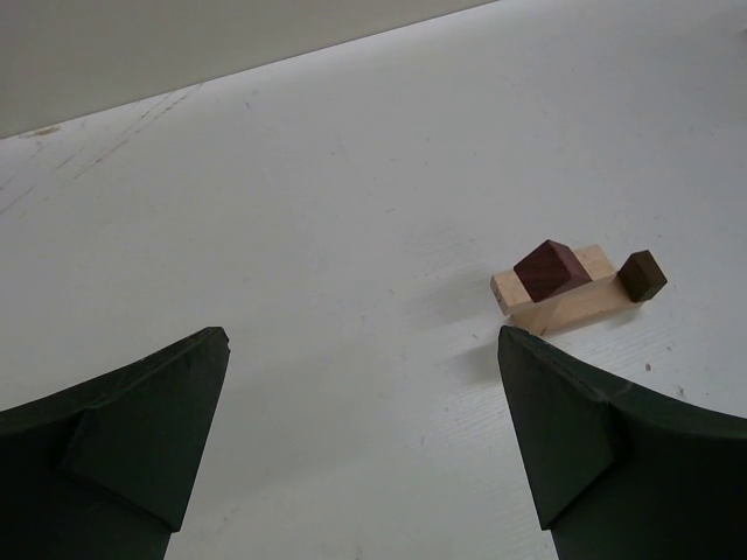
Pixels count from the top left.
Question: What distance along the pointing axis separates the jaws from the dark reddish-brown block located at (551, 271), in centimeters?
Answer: About 10.2 centimeters

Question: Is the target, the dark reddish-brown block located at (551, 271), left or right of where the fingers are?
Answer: Right

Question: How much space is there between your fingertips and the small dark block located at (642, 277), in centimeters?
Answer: About 28.0 centimeters

